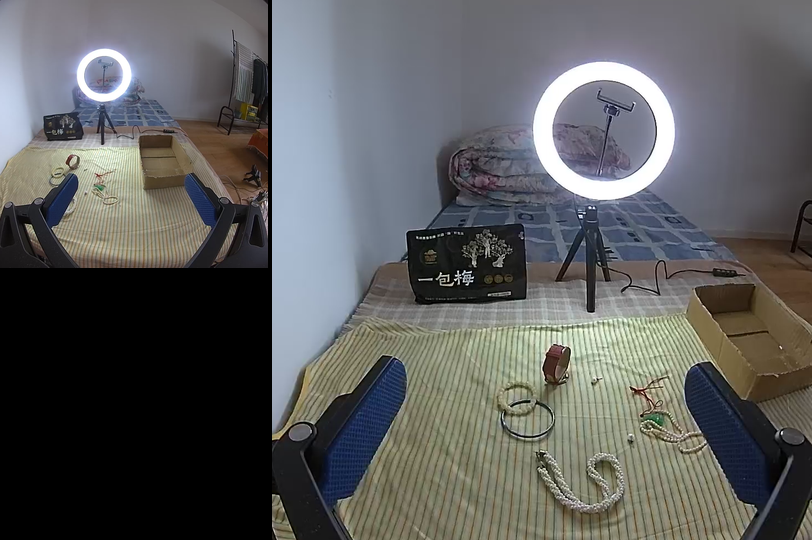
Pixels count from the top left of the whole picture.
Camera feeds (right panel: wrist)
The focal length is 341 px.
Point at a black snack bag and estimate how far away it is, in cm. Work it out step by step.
Pixel: (467, 263)
Endpoints: (407, 268), (525, 261)
Size in pixels = √((525 - 407)² + (268 - 261)²) = 118 px
Physical size ≈ 23.7 cm
Depth = focal length · physical size / size in pixels = 341 · 23.7 / 118 = 68.5 cm
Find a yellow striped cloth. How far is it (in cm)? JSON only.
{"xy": [440, 523], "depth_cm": 26.7}
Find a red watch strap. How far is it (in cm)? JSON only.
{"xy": [556, 364], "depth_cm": 45.4}
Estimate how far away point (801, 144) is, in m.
1.73
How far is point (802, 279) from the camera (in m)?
1.47
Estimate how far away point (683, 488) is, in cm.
30.1
